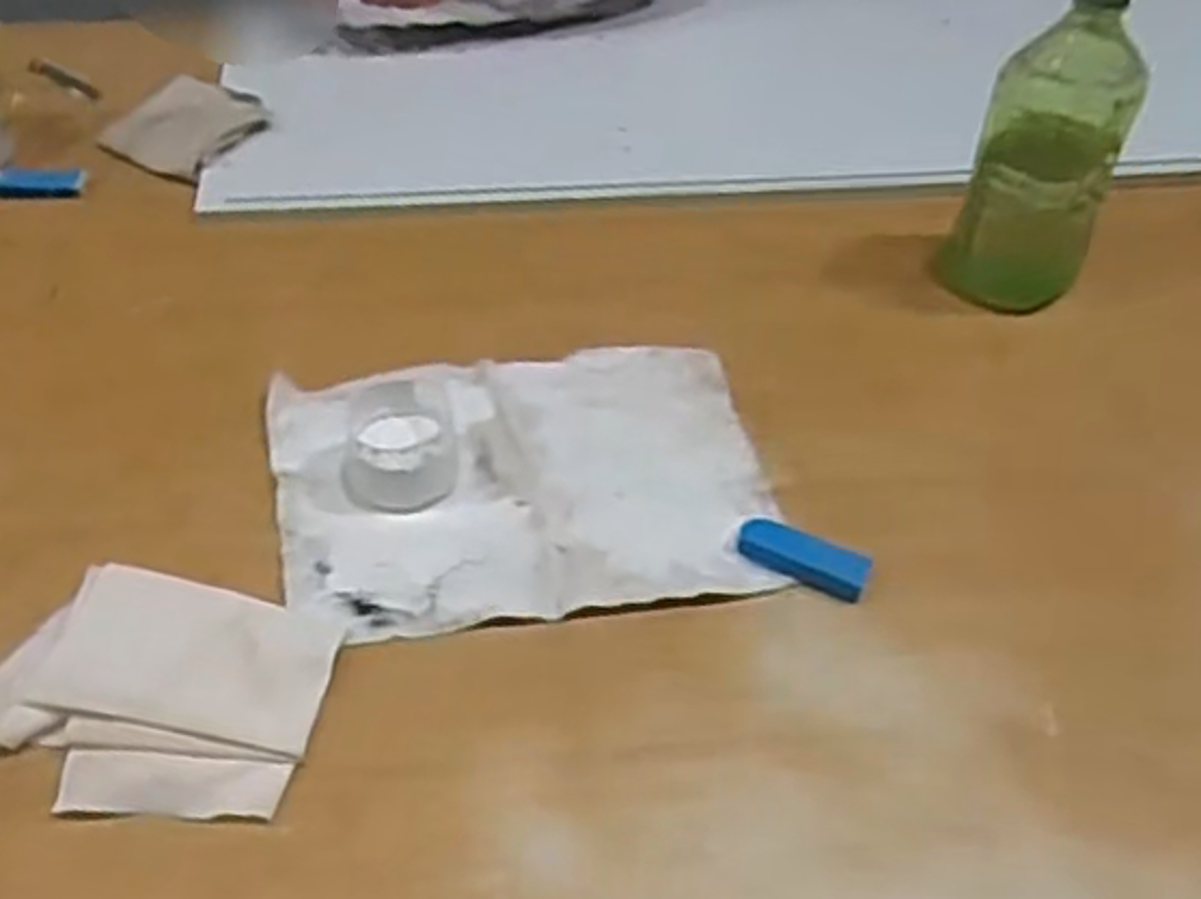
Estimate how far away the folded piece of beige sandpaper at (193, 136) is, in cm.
102.1
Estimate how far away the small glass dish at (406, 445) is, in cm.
72.9
